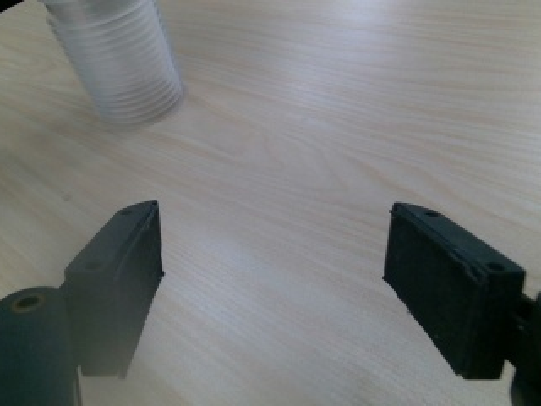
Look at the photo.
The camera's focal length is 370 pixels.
Q1. Is the surface at [502, 310] at less than 13 cm from the camera? (Y/N)
A1. Y

Q2. Can you estimate how far the surface at [502, 310] is from the surface at [530, 312] in cm?
A2. approx. 0.5 cm

Q3. depth of the surface at [418, 220]
Give it in cm.
A3. approx. 9.1 cm

Q4. Can you tell me which is farther away, the surface at [362, 129] or the surface at [239, 254]?
A4. the surface at [362, 129]

Q5. For this image, determine the depth of the surface at [530, 312]. Give it in cm.
A5. approx. 7.3 cm

Q6. What distance separates the surface at [191, 117] from the surface at [362, 129] in cm?
A6. approx. 11.9 cm

